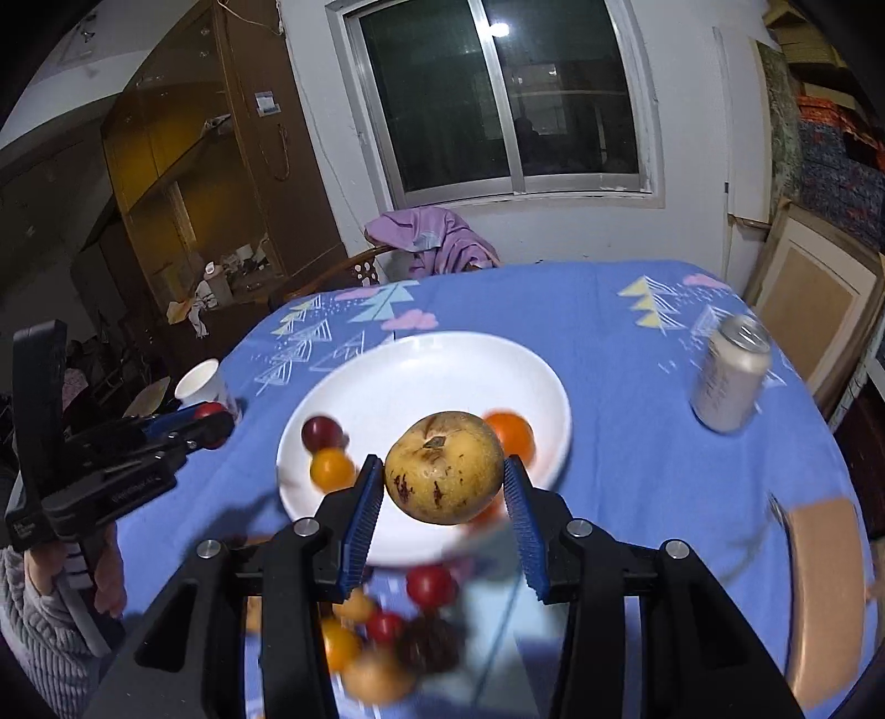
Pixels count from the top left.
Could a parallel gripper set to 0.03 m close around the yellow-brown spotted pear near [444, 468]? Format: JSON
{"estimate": false}

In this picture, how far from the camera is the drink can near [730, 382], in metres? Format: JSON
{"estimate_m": 0.195}

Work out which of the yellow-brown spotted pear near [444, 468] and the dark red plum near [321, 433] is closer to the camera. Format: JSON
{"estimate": "yellow-brown spotted pear"}

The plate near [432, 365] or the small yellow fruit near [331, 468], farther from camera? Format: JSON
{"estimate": "plate"}

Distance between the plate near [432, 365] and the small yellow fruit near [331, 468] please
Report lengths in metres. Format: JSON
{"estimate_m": 0.164}

